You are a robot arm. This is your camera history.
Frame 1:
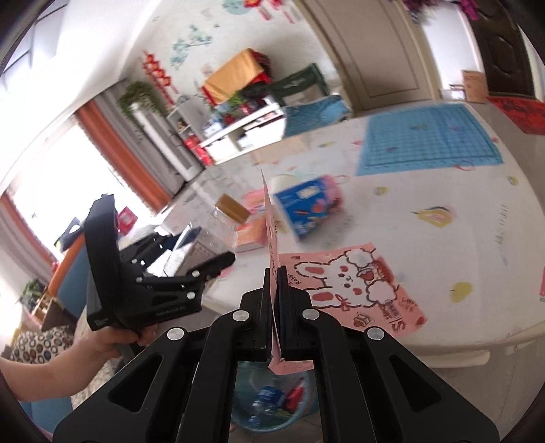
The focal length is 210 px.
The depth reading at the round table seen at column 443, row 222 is 23.8 centimetres.
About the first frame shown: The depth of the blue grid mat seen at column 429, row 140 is 36.4 centimetres.
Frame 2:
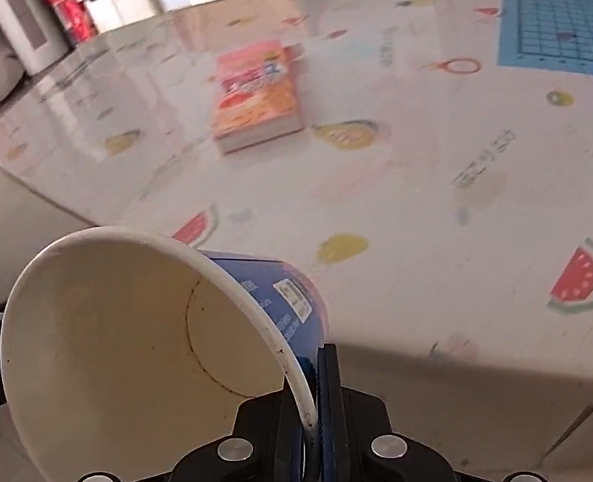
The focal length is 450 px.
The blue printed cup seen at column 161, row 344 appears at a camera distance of 15.0 centimetres.
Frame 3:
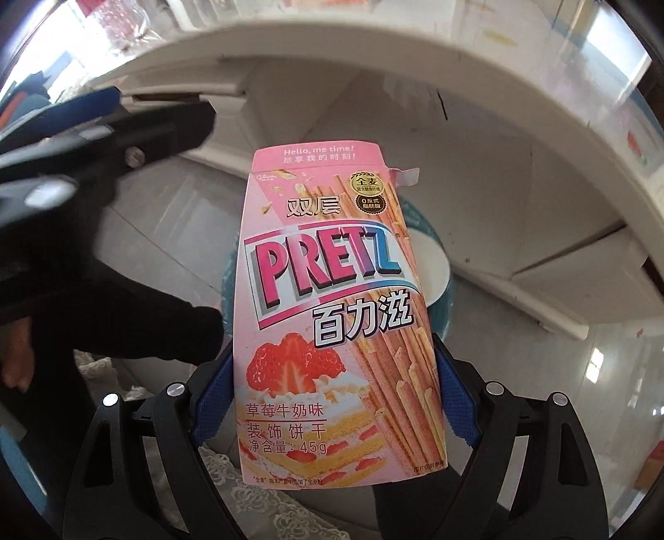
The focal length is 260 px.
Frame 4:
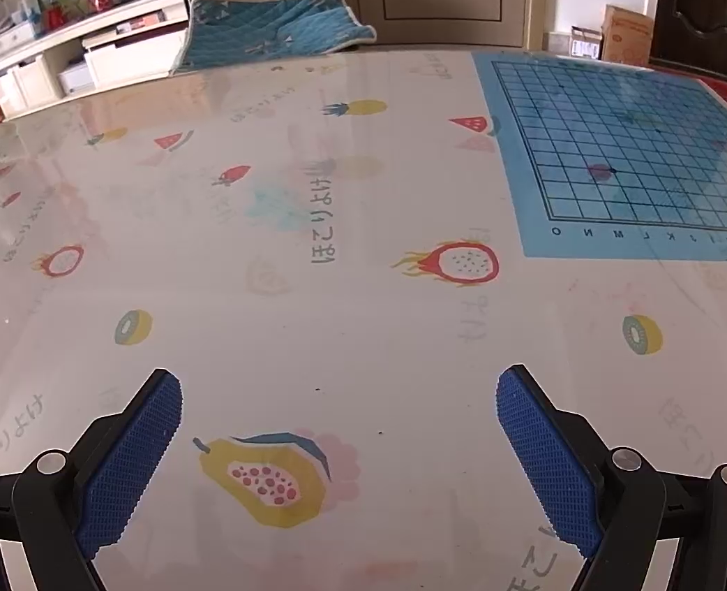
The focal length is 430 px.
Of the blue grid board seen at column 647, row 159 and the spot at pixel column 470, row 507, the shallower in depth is the spot at pixel column 470, row 507.
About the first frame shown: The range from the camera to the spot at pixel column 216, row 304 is 37.6 centimetres.
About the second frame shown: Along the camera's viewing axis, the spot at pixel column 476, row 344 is 22.7 centimetres out.
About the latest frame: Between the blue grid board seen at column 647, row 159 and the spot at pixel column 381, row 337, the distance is 28.6 centimetres.
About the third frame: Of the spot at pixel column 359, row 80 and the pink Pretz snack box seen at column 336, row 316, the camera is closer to the pink Pretz snack box seen at column 336, row 316.
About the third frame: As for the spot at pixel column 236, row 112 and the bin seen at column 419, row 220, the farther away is the spot at pixel column 236, row 112.
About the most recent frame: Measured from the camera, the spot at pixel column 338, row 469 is 17.2 centimetres away.
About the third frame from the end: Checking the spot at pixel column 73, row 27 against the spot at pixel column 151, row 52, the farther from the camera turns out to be the spot at pixel column 73, row 27.
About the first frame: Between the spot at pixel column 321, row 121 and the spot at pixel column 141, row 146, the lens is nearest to the spot at pixel column 321, row 121.
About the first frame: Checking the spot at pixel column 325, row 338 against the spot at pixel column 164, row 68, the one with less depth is the spot at pixel column 325, row 338.
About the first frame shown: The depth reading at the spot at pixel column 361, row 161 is 44.7 centimetres.
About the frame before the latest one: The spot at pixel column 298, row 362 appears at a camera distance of 9.4 centimetres.
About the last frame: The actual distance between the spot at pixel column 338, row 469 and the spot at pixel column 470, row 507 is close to 5.8 centimetres.
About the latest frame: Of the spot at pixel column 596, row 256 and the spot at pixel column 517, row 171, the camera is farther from the spot at pixel column 517, row 171.
